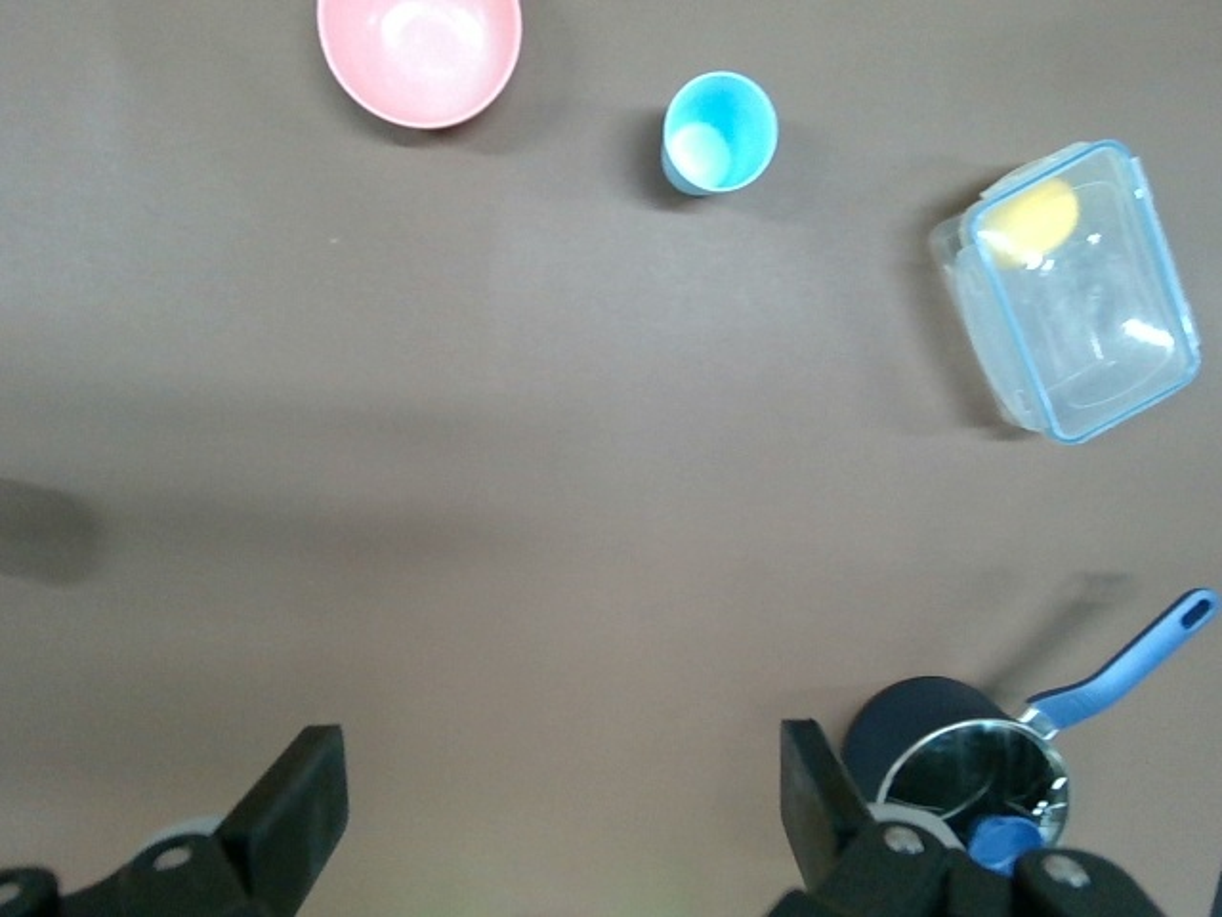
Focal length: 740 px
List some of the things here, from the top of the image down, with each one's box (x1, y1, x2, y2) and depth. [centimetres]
1. pink bowl: [317, 0, 521, 130]; 53.4 cm
2. blue cup: [663, 71, 779, 197]; 55.6 cm
3. clear plastic container: [932, 141, 1199, 443]; 55.9 cm
4. yellow lemon: [980, 178, 1079, 267]; 54.6 cm
5. blue plastic object: [1027, 588, 1218, 732]; 58.2 cm
6. blue saucepan: [844, 588, 1218, 844]; 59.7 cm

